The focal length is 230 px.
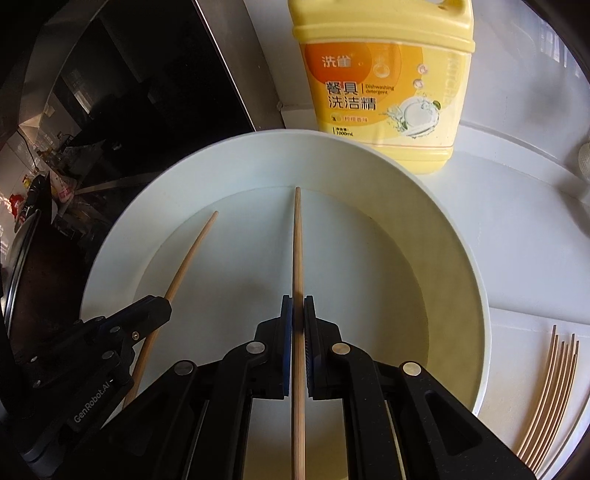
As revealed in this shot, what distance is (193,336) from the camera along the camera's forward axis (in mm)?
157

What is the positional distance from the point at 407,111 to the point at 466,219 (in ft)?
0.376

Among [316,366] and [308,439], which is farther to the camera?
[308,439]

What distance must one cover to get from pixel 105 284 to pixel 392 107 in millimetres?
293

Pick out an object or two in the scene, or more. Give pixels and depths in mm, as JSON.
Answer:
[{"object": "yellow dish-soap bottle", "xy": [384, 81], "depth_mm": 120}, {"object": "wide white basin", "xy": [461, 251], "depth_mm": 88}]

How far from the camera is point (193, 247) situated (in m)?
0.188

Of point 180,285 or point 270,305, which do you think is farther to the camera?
point 180,285

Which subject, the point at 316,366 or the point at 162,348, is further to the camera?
the point at 162,348

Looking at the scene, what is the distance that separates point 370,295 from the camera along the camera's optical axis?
14.3 centimetres

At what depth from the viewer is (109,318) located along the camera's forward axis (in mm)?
96

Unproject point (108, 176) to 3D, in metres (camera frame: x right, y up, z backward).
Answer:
(-0.443, 0.177, -0.375)

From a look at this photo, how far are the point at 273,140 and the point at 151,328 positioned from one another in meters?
0.157

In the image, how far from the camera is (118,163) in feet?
1.042

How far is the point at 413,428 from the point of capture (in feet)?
0.144

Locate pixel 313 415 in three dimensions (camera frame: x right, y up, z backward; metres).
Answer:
(0.011, -0.103, -0.115)

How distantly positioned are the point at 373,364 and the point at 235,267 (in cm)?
13.2

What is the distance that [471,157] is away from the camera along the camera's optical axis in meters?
0.202

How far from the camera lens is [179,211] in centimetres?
20.3
